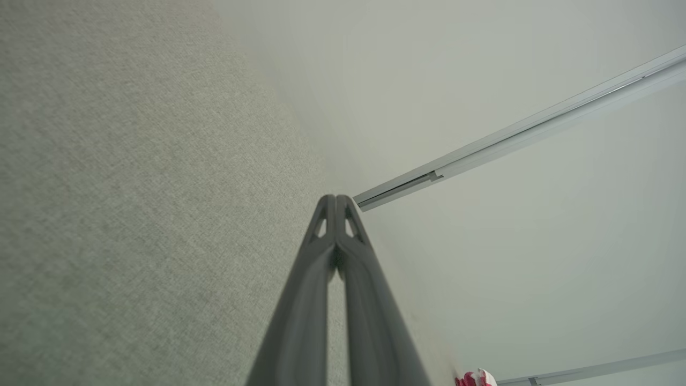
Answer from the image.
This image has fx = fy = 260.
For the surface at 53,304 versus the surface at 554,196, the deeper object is the surface at 554,196.
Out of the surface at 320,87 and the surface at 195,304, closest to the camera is the surface at 195,304.
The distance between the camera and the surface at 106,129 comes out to 15.2 centimeters.
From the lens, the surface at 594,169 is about 65.1 centimeters away.
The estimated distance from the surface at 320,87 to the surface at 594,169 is 72.9 centimeters.
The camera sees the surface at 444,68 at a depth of 61.5 centimeters.
